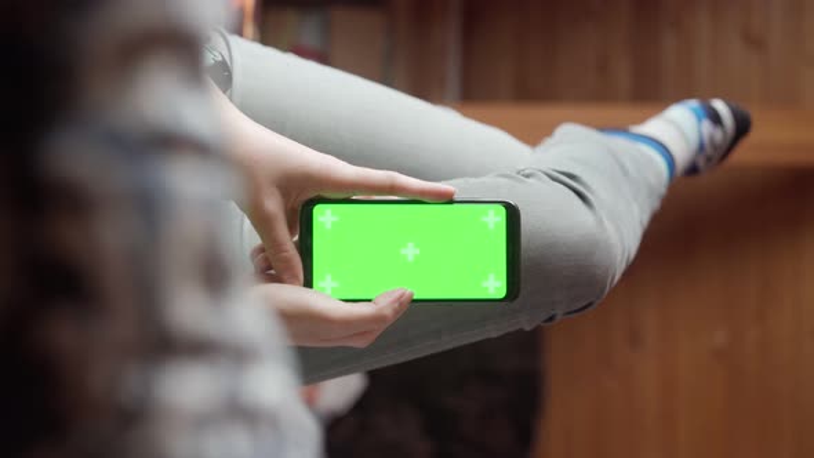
> How broad is the smartphone at pixel (410, 249)?
I'd put it at 0.07 meters.
> Give the true size of the smartphone at pixel (410, 249) along its longest axis.
0.16 meters.
> From this vantage point, how far off is the white sock?
1.64 meters from the camera.
